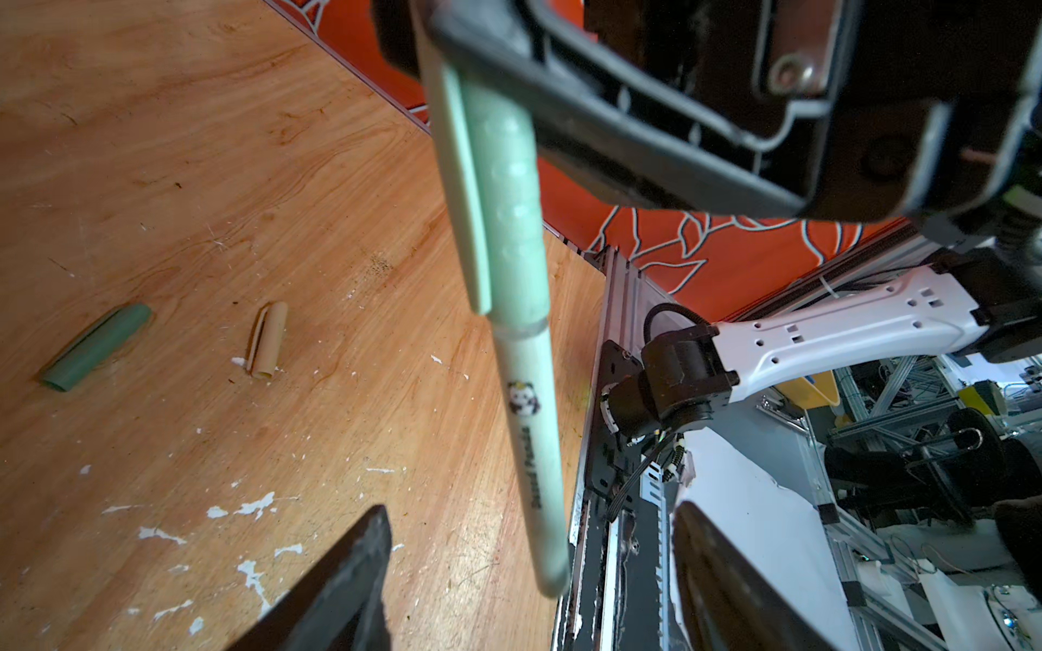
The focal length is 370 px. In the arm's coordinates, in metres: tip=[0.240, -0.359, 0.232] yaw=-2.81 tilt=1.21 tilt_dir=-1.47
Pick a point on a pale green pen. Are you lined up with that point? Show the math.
Pale green pen: pixel (525, 406)
Where the gripper would land if it went straight down: (526, 524)
Error right in the picture: about -0.019 m
Error up in the picture: about 0.014 m
Picture right, in the arm's axes = (cos(yaw), sin(yaw)) = (cos(-2.81), sin(-2.81)) = (-0.946, -0.326)
Picture up, in the arm's axes = (-sin(yaw), cos(yaw)) = (0.326, -0.946)
Move = error right * picture right + error up * picture up = -0.019 * (-0.946, -0.326) + 0.014 * (0.326, -0.946) = (0.023, -0.007) m
Target = tip + move = (0.240, -0.359) + (0.023, -0.007) = (0.263, -0.366) m
Distance to move = sqrt(0.023^2 + (-0.007)^2) = 0.024 m
Lined up (within 0.02 m)? 0.024 >= 0.02, so no
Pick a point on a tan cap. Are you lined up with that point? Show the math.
Tan cap: pixel (268, 341)
Where the gripper would land if it went straight down: (526, 524)
Error right in the picture: about -0.101 m
Error up in the picture: about 0.137 m
Picture right, in the arm's axes = (cos(yaw), sin(yaw)) = (cos(-2.81), sin(-2.81)) = (-0.946, -0.326)
Picture up, in the arm's axes = (-sin(yaw), cos(yaw)) = (0.326, -0.946)
Move = error right * picture right + error up * picture up = -0.101 * (-0.946, -0.326) + 0.137 * (0.326, -0.946) = (0.140, -0.097) m
Target = tip + move = (0.240, -0.359) + (0.140, -0.097) = (0.380, -0.456) m
Distance to move = sqrt(0.140^2 + (-0.097)^2) = 0.170 m
Lined up (within 0.02 m)? 0.170 >= 0.02, so no
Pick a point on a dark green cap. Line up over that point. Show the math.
Dark green cap: pixel (96, 349)
Where the gripper would land if it went straight down: (526, 524)
Error right in the picture: about -0.178 m
Error up in the picture: about 0.105 m
Picture right, in the arm's axes = (cos(yaw), sin(yaw)) = (cos(-2.81), sin(-2.81)) = (-0.946, -0.326)
Picture up, in the arm's axes = (-sin(yaw), cos(yaw)) = (0.326, -0.946)
Move = error right * picture right + error up * picture up = -0.178 * (-0.946, -0.326) + 0.105 * (0.326, -0.946) = (0.203, -0.041) m
Target = tip + move = (0.240, -0.359) + (0.203, -0.041) = (0.443, -0.400) m
Distance to move = sqrt(0.203^2 + (-0.041)^2) = 0.207 m
Lined up already (within 0.02 m)? 0.207 >= 0.02, so no
